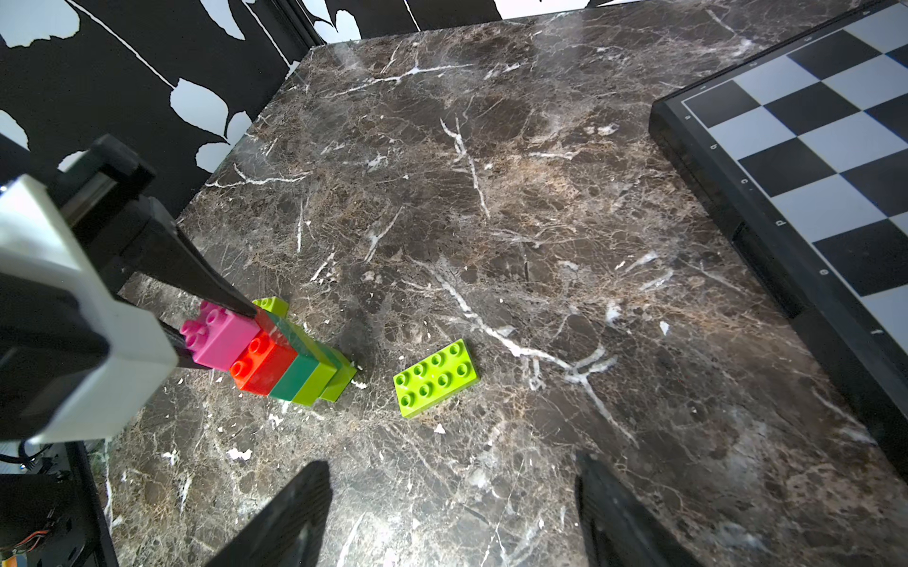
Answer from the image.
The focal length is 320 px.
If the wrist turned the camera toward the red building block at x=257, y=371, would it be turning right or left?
Left.
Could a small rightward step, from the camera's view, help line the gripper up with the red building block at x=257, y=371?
No.
